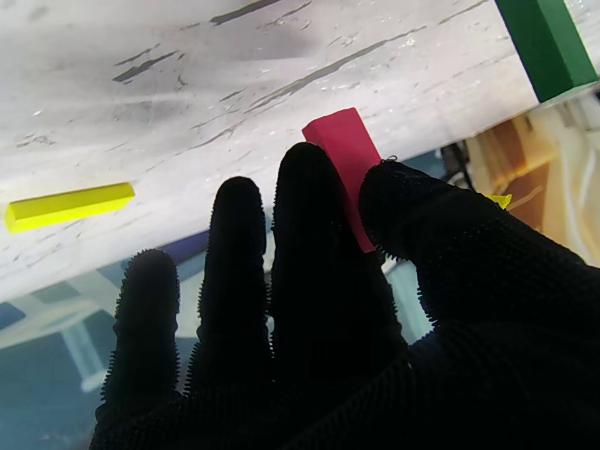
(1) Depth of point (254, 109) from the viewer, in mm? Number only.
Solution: 129
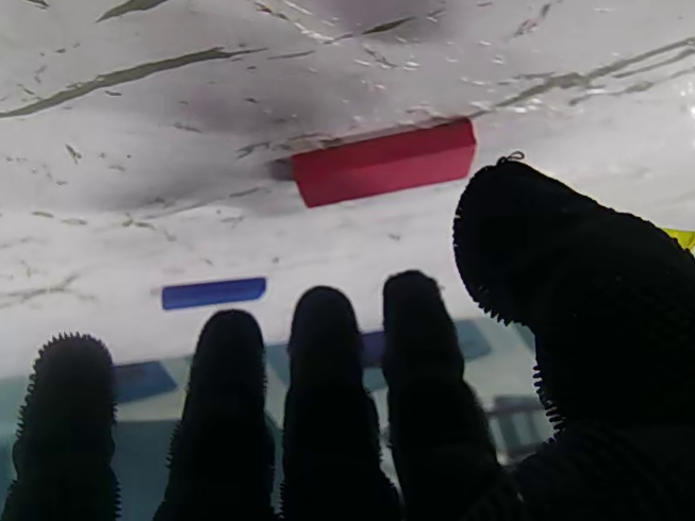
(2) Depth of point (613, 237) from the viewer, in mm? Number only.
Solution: 71
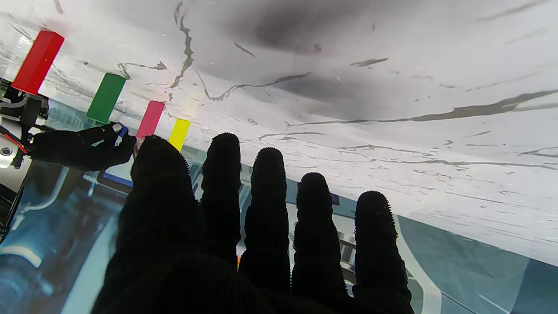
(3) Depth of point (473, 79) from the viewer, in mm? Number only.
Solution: 69
